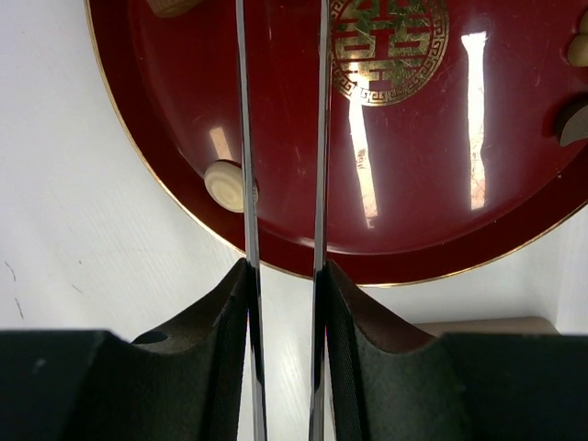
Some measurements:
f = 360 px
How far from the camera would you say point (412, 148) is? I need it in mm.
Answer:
It's roughly 223 mm from the lens.
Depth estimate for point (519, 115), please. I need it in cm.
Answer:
It's 20.9 cm away.
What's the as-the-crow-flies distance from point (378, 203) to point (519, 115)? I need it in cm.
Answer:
Roughly 9.6 cm in a straight line.
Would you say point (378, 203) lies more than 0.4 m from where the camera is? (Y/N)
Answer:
N
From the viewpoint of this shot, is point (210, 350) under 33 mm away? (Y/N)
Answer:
N
